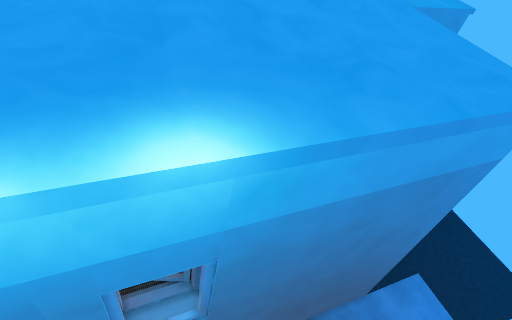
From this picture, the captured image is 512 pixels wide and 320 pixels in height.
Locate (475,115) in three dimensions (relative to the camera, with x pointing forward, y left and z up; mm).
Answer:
(1484, -1011, 205)

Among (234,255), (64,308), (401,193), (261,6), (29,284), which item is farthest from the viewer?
(261,6)

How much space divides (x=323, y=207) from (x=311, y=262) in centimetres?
65.5

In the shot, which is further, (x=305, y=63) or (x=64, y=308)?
(x=305, y=63)

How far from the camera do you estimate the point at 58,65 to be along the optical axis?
47.10 inches

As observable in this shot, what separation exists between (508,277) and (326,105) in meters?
4.295

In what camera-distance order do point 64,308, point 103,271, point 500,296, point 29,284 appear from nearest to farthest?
point 29,284
point 103,271
point 64,308
point 500,296

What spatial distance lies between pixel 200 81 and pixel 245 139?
366 millimetres

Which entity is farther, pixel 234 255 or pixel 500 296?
pixel 500 296

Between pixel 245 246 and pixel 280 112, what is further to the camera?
pixel 245 246

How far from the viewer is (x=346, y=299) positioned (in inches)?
128.97

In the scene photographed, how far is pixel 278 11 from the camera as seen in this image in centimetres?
197.6

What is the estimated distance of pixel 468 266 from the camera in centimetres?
404.4

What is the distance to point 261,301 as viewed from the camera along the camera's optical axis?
86.65 inches

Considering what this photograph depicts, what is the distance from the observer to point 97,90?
113.3cm

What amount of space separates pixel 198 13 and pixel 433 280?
3.876 meters

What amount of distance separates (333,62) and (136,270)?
1.308 metres

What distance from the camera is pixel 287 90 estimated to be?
53.24 inches

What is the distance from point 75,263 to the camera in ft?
3.555

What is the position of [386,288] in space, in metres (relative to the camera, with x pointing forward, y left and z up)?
(3.607, -1.461, -1.439)

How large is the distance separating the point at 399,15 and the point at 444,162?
1237 mm

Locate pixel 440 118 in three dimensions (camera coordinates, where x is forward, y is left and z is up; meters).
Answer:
(1.409, -0.807, 0.182)

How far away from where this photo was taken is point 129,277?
1.287m
